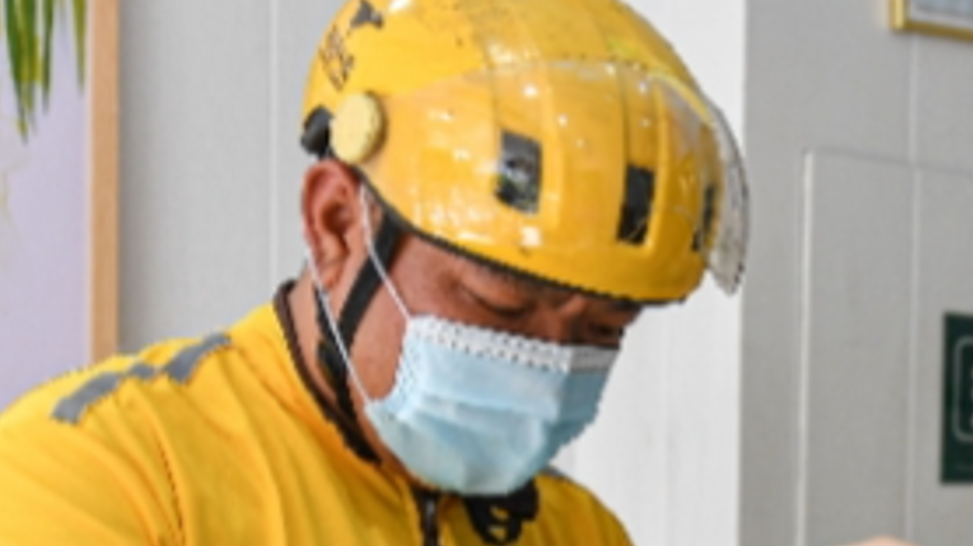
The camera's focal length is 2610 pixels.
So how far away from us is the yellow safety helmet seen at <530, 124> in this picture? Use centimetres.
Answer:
124.8 centimetres
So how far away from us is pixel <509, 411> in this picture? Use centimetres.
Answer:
132.4 centimetres
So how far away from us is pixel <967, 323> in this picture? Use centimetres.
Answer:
199.4 centimetres
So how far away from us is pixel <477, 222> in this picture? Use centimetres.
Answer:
125.6 centimetres
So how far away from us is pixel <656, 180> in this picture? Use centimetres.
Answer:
127.2 centimetres
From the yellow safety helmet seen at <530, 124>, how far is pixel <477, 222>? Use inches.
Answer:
2.1 inches
